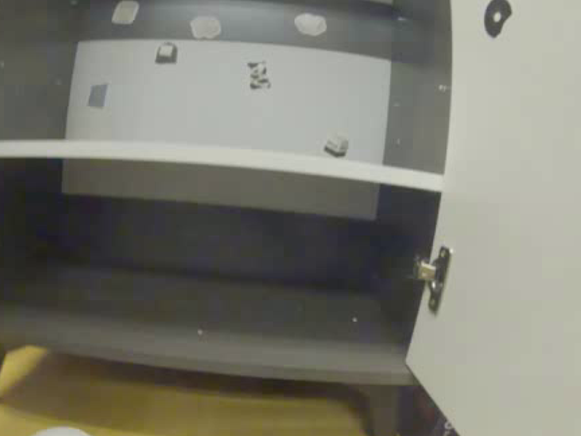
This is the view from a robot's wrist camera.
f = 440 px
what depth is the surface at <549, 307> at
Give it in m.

approx. 0.213 meters

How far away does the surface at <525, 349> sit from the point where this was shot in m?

approx. 0.227 meters

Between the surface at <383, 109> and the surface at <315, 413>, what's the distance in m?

approx. 0.504 meters

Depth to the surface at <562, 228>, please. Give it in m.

approx. 0.212 meters

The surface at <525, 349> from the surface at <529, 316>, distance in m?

approx. 0.023 meters

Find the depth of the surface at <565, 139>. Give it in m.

approx. 0.213 meters

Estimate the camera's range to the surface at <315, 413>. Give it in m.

approx. 0.478 meters

